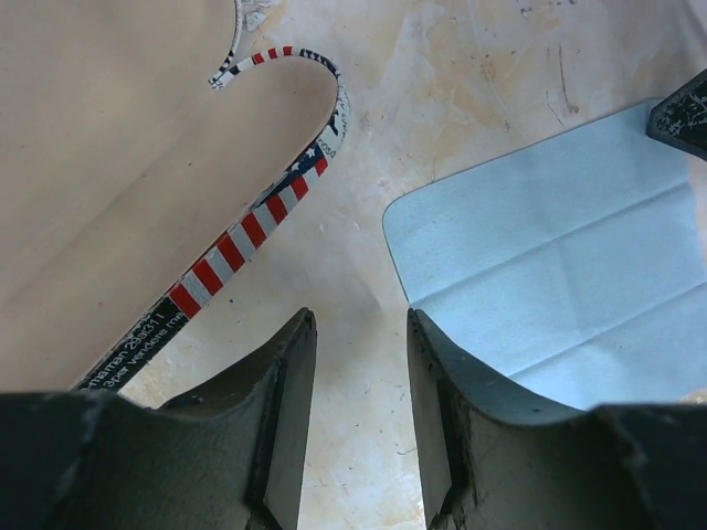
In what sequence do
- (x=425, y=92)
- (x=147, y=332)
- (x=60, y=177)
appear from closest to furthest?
(x=147, y=332)
(x=60, y=177)
(x=425, y=92)

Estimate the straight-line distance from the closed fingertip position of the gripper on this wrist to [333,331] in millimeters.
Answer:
22

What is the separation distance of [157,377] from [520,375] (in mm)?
147

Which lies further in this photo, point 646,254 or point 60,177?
point 646,254

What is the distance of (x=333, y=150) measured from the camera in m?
0.109

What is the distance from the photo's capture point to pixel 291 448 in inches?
3.96

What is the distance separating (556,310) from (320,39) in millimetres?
144

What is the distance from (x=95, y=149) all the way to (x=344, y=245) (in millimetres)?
90

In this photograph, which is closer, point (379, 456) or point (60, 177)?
point (60, 177)

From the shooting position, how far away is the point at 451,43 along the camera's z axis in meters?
0.160

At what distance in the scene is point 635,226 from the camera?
187mm

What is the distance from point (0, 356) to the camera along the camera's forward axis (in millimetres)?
145

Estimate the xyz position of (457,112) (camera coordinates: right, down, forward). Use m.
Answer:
(0.038, -0.059, 0.164)

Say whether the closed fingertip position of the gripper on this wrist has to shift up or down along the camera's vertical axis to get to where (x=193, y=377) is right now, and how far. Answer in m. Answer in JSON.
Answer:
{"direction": "down", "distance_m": 0.022}

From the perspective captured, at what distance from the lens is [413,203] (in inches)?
6.53

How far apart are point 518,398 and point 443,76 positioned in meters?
0.127

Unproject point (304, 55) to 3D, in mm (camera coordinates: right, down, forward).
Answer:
(-16, -62, 126)

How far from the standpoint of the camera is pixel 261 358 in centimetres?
10.1

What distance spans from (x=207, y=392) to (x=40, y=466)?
5.0 cm

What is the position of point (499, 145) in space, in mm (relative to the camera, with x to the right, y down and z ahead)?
(55, -47, 169)

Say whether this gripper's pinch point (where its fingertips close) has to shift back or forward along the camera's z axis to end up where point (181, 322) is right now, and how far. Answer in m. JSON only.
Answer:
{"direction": "back", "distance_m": 0.040}

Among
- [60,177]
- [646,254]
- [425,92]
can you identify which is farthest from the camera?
[646,254]

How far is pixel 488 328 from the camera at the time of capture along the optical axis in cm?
18.0

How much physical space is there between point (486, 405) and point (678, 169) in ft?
0.586

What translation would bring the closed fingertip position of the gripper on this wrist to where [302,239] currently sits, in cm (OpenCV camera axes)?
(-2.2, -2.9, 1.1)

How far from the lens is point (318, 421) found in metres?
0.172

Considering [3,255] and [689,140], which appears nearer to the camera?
[3,255]
